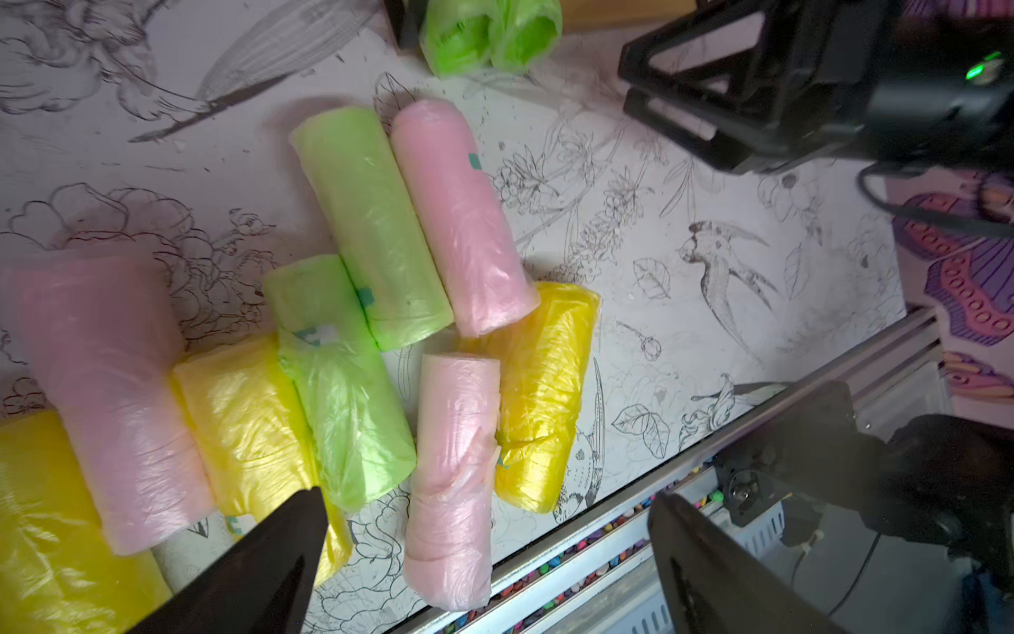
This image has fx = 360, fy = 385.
Printing this photo line by line beginning at the top, would the pink roll @ (491, 294) start printing later than the green roll @ (339, 141)?
yes
If you pan a magnifier downward starting at the photo's top edge, which of the green roll @ (339, 141) or the yellow roll @ (540, 348) does it pass over first?
the green roll
If this photo were rotated 90 degrees clockwise, would the yellow roll @ (540, 348) be above or below the green roll @ (339, 141)?
below
Is a rightward move in the image the correct choice for getting from the yellow roll @ (540, 348) to the green roll @ (339, 141)?
no
